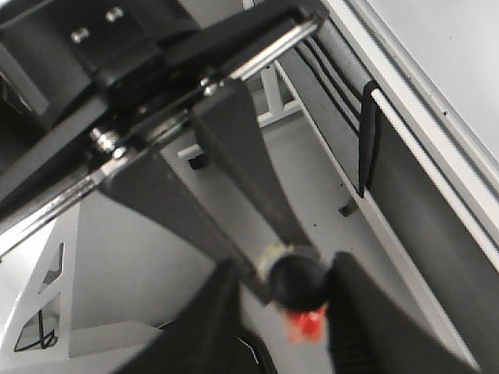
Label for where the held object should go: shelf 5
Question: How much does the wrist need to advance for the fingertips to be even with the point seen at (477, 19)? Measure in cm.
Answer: 19.3

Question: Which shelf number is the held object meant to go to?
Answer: Shelf 5

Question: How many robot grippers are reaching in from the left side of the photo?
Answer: One

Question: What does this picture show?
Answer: A dark robot gripper holds a small object with a dark round end and a bit of red, above a grey floor beside a long pale-edged surface.

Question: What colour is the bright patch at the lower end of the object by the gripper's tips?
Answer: Red

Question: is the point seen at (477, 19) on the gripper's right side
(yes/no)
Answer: yes

